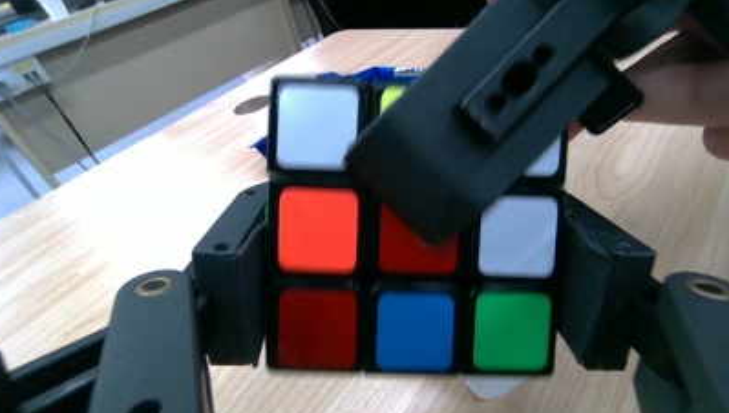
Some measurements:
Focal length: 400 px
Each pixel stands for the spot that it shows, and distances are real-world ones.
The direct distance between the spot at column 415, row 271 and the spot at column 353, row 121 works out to 3.8 cm.
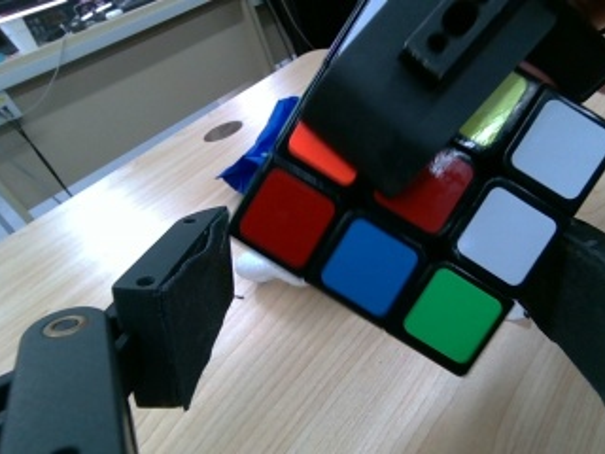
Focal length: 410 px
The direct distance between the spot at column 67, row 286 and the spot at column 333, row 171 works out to 30.9 cm.
